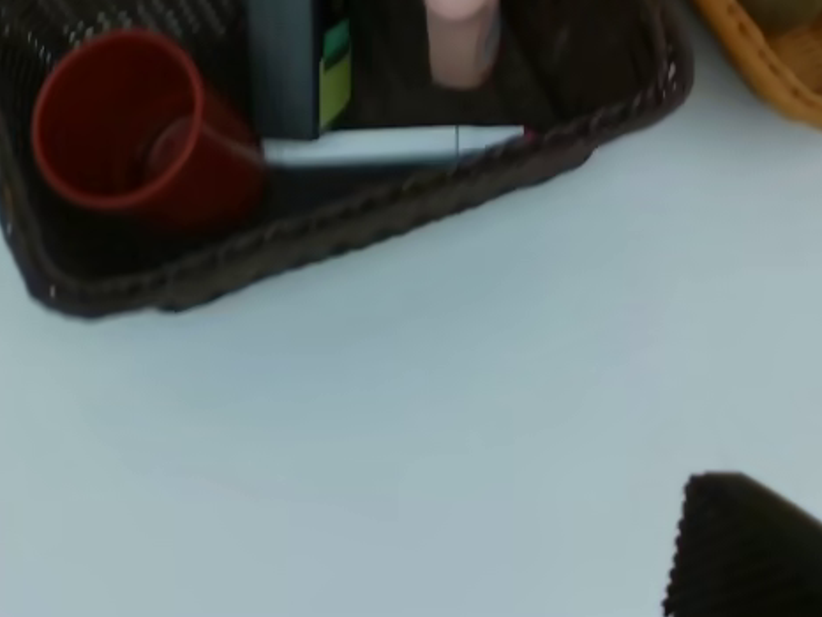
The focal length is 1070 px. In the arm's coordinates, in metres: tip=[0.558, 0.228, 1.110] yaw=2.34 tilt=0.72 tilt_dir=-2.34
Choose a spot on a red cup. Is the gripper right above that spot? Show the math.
Red cup: at (138, 141)
Where the gripper would land: (323, 586)
Error right in the image: about -0.088 m
Error up in the image: about 0.209 m
Image right, in the arm's axes = (cos(yaw), sin(yaw)) = (cos(2.34), sin(2.34)) = (-0.696, 0.718)
Image up, in the arm's axes = (-sin(yaw), cos(yaw)) = (-0.718, -0.696)
Move = error right * image right + error up * image up = -0.088 * (-0.696, 0.718) + 0.209 * (-0.718, -0.696) = (-0.089, -0.209) m
Goal = tip + move = (0.558, 0.228) + (-0.089, -0.209) = (0.469, 0.019) m
Length of the move = sqrt((-0.089)^2 + (-0.209)^2) = 0.227 m
Lined up (within 0.02 m)? 0.227 >= 0.02, so no
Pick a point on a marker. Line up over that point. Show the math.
Marker: at (394, 145)
Where the gripper would land: (323, 586)
Error right in the image: about 0.038 m
Error up in the image: about 0.204 m
Image right, in the arm's axes = (cos(yaw), sin(yaw)) = (cos(2.34), sin(2.34)) = (-0.696, 0.718)
Image up, in the arm's axes = (-sin(yaw), cos(yaw)) = (-0.718, -0.696)
Move = error right * image right + error up * image up = 0.038 * (-0.696, 0.718) + 0.204 * (-0.718, -0.696) = (-0.173, -0.115) m
Goal = tip + move = (0.558, 0.228) + (-0.173, -0.115) = (0.385, 0.113) m
Length of the move = sqrt((-0.173)^2 + (-0.115)^2) = 0.208 m
Lined up before the move (within 0.02 m)? 0.208 >= 0.02, so no
